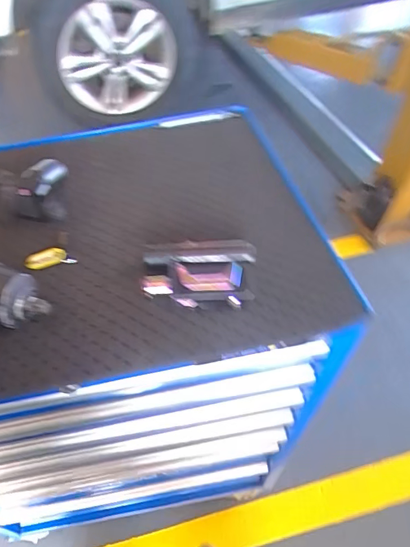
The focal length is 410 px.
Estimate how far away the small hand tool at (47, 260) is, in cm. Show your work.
Opposite edges: (26, 268), (77, 259)
Real size parallel to the image plane ≈ 6.7 cm
Size in pixels = sqrt((77 - 26)^2 + (268 - 259)^2) = 52 px
Depth = focal length * real size / size in pixels = 410 * 6.7 / 52 = 52.8 cm
